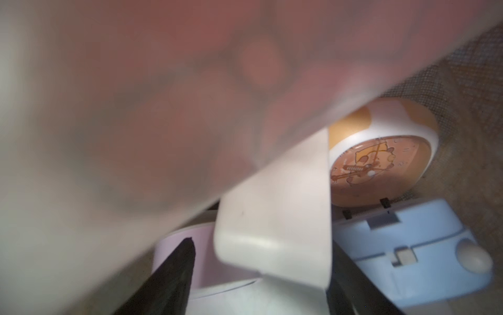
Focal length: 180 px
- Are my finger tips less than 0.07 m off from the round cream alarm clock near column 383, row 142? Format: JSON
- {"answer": false}
